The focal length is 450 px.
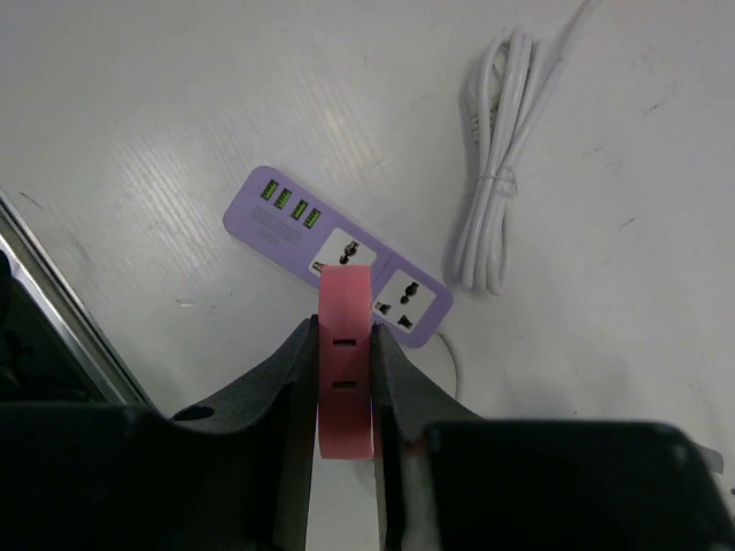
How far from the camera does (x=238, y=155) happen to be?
0.299m

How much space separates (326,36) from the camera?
29.4 cm

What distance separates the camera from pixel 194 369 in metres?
0.321

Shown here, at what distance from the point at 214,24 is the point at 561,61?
224 millimetres

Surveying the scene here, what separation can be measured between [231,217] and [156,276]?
74 mm

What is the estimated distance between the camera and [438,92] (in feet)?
1.022

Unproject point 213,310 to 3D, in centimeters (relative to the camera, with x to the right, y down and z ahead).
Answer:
(-10.7, 2.3, 31.6)

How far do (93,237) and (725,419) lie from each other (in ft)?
1.770

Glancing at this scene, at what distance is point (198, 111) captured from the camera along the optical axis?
29.1 cm

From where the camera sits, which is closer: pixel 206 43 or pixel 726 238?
pixel 206 43

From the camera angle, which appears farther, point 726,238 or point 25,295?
point 726,238

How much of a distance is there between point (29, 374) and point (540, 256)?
0.370m

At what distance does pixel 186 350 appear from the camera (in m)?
0.318

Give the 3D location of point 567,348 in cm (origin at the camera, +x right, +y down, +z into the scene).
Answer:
(16.4, 5.7, 36.4)

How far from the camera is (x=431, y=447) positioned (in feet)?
0.110

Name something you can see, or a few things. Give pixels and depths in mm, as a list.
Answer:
- lilac power strip [339,247]: 291 mm

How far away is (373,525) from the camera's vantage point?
3.0 centimetres

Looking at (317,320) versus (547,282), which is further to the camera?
(547,282)
